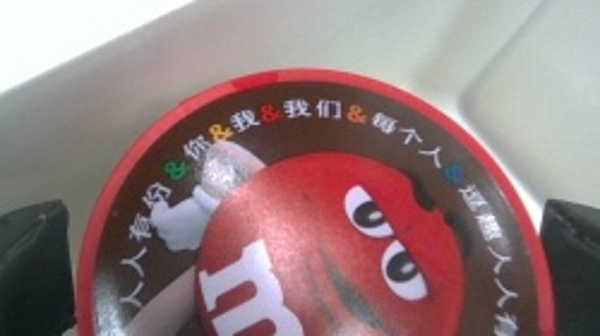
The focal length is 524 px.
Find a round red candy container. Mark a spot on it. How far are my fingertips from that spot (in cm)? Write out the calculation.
Where the fingertips would meet: at (297, 223), depth ≈ 11.2 cm
Round red candy container: at (312, 287), depth ≈ 6.6 cm
Ahead = object depth − fingertip depth = 6.6 − 11.2 = -4.6 cm
Right of the fingertips ≈ -0.2 cm
Down from the fingertips ≈ 0.5 cm
Straight-line distance = √(ahead² + right² + down²) = √((-4.6)² + (-0.2)² + 0.5²) = 4.6 cm
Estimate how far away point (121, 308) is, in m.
0.066
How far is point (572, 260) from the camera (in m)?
0.079
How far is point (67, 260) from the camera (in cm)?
8.3
